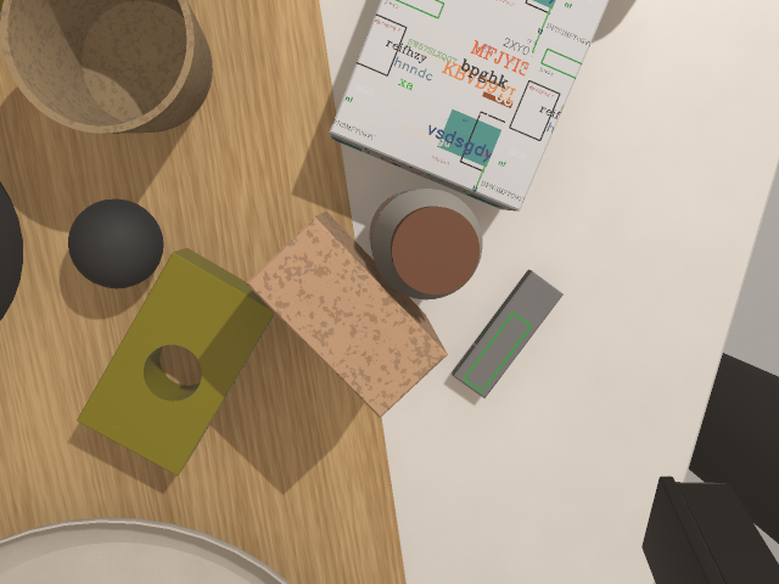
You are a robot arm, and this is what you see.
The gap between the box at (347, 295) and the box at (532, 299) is 2.8 cm.
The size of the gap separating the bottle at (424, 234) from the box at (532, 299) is 3.4 cm.
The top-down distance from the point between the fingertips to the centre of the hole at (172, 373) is 8.6 cm.
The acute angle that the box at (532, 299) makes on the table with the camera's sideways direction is 54 degrees.
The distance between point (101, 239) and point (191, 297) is 4.4 cm.
